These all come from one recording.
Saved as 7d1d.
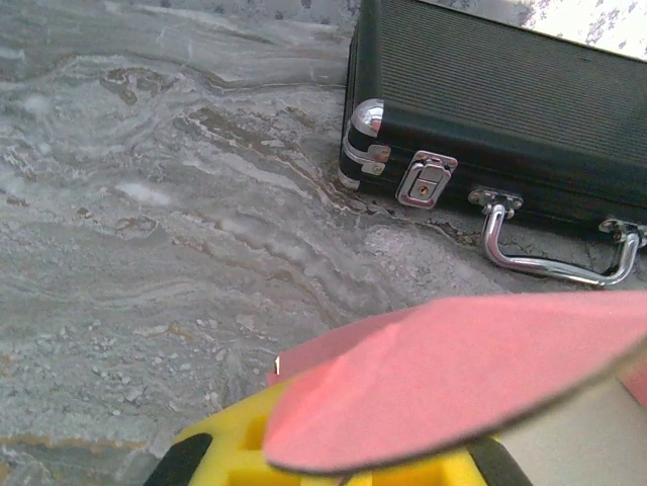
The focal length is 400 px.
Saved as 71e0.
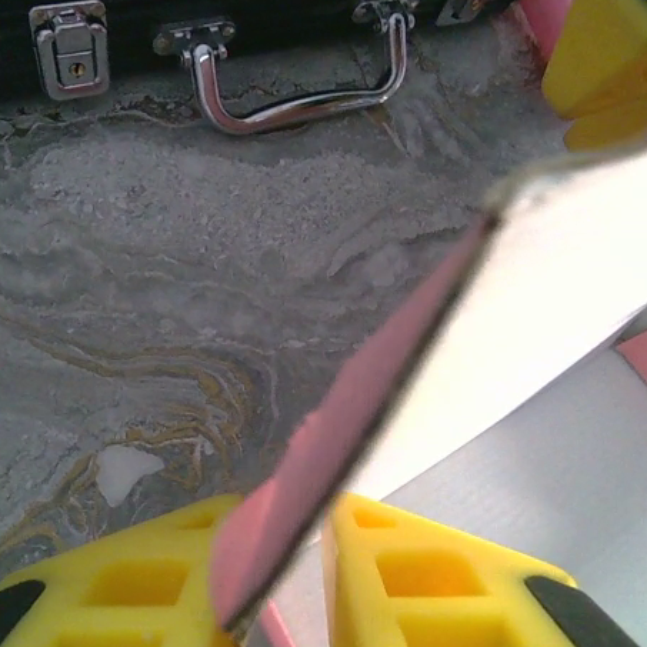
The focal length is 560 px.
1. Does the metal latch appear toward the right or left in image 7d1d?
right
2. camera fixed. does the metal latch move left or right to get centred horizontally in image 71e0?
right
